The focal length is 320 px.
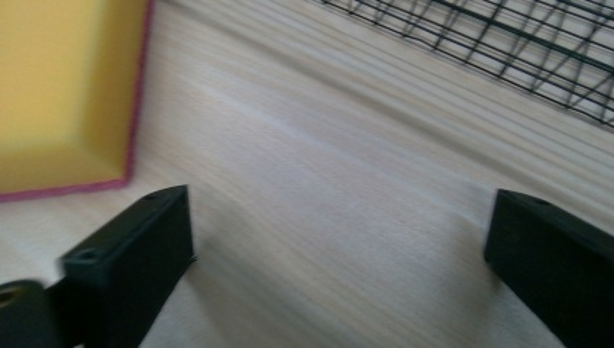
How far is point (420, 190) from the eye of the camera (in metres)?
0.109

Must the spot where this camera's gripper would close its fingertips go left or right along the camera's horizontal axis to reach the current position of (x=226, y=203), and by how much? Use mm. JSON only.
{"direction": "left", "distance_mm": 36}

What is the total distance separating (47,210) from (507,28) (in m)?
0.191

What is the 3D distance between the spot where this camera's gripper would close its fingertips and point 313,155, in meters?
0.015

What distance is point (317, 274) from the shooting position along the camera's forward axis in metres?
0.099

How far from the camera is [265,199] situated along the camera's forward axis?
4.29 inches

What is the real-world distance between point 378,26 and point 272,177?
85mm

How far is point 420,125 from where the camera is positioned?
0.392ft

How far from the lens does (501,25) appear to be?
0.433 feet

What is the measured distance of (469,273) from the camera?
98mm

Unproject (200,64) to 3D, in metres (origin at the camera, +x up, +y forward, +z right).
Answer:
(0.046, 0.133, -0.045)

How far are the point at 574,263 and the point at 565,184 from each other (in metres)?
0.063

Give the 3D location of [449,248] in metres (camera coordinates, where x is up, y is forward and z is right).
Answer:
(-0.024, 0.101, 0.046)

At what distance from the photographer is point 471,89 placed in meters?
0.126

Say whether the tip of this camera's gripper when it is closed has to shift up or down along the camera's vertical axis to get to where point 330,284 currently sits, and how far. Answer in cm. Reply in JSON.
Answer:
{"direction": "down", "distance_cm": 2.8}

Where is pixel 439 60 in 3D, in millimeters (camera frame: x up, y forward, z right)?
(48, 132, 56)

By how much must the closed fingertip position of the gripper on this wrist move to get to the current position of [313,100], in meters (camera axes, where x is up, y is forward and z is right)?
(0.035, 0.012, -0.006)

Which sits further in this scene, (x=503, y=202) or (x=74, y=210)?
(x=74, y=210)

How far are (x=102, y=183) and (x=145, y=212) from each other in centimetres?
5.7

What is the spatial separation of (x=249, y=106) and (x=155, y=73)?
0.044m

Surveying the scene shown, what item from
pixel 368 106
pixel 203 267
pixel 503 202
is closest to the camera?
pixel 503 202

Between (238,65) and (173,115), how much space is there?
34 millimetres

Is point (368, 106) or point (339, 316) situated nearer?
point (339, 316)

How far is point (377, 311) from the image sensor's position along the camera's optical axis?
0.095m

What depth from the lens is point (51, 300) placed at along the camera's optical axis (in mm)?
49

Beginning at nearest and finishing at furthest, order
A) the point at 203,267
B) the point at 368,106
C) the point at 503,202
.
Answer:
the point at 503,202 → the point at 203,267 → the point at 368,106

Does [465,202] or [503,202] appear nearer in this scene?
[503,202]
